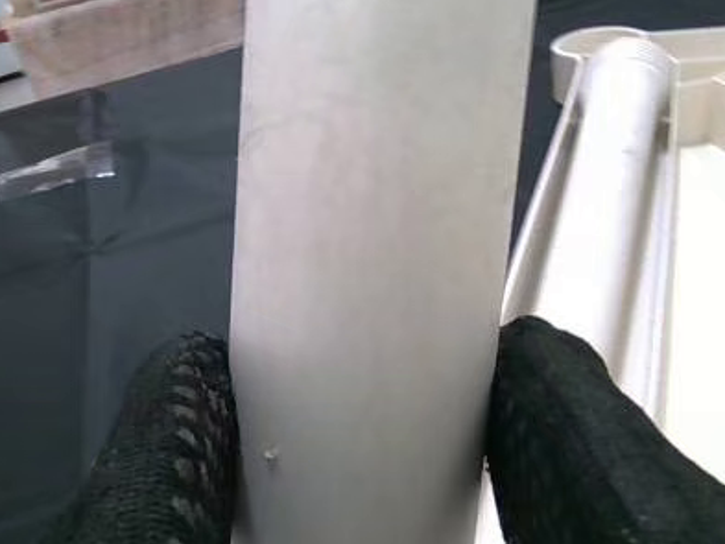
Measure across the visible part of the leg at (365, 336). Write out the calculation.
Physical span ≈ 3.0 cm
Endpoints: (231, 328), (494, 344)
Span in pixels = √((494 − 231)² + (344 − 328)²) = 263 px
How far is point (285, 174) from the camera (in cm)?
7.9
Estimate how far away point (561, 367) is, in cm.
7.9
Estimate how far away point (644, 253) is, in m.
0.329
